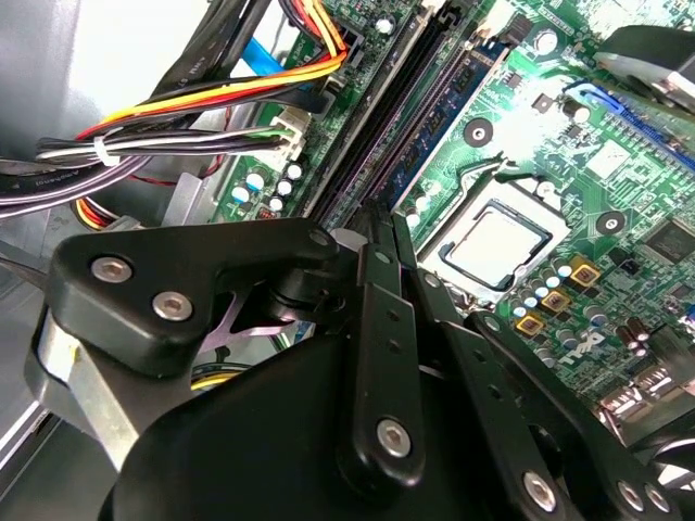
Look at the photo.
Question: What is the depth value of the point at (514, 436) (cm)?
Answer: Approx. 7.7 centimetres.

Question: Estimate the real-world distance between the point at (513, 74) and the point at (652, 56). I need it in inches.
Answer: Approx. 2.4 inches.

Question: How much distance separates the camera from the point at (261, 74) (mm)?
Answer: Approx. 133 millimetres.

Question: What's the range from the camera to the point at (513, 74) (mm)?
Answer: Approx. 162 millimetres.

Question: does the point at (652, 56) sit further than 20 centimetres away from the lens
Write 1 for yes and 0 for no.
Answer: 0

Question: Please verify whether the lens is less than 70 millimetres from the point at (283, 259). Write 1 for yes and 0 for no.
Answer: 0

